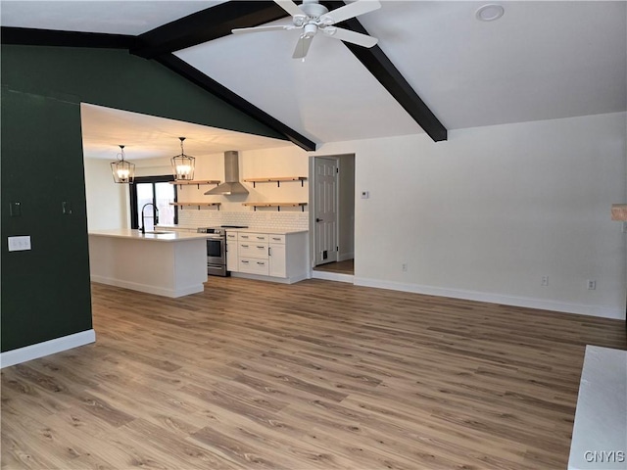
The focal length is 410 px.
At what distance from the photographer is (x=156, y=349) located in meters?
3.81

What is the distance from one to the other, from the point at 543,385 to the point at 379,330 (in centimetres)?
164

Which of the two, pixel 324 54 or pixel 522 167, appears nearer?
pixel 324 54

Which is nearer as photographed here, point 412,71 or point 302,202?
point 412,71

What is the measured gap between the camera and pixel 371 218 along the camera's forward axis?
634 cm

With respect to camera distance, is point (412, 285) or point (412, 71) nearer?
point (412, 71)

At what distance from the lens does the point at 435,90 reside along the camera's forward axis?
4.52 m

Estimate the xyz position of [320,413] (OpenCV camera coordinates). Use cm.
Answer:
(5, 116, 264)

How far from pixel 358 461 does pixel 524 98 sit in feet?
13.4

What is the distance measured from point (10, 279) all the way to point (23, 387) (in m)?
0.94

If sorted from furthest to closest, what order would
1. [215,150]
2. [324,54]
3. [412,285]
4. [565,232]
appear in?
[215,150]
[412,285]
[565,232]
[324,54]

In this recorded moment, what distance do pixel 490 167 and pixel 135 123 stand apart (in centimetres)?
451

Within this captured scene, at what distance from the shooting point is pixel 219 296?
5844mm

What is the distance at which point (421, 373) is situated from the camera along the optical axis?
323 cm

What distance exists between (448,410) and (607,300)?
3.23 meters

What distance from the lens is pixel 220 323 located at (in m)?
4.56

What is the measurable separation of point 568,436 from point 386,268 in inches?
155

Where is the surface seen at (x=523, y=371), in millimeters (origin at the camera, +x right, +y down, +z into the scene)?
(1678, 1091, 3246)

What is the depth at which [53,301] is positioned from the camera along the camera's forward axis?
3709 millimetres

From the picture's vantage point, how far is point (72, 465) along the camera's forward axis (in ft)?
7.02

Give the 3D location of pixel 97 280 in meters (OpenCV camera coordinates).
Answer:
(-3.59, 0.76, 6.76)

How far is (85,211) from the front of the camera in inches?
155

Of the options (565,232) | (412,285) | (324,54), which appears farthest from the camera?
(412,285)
